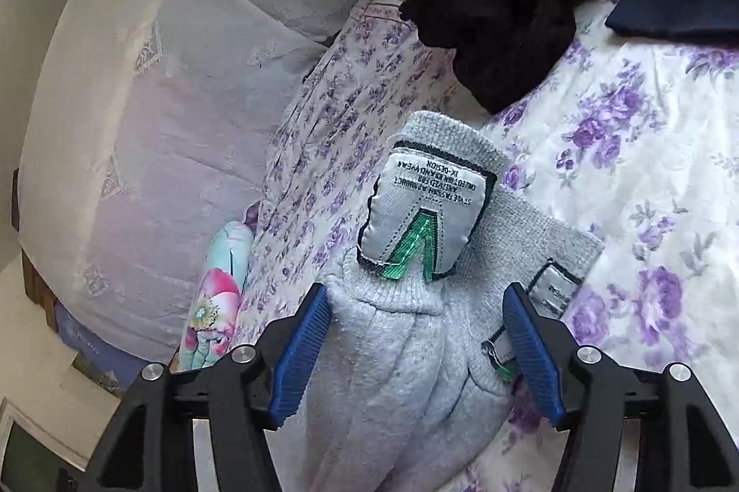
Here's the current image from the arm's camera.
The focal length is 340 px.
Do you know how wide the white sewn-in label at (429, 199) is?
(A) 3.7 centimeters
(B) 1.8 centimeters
A
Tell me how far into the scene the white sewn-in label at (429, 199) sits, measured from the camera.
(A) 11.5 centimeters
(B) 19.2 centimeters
A
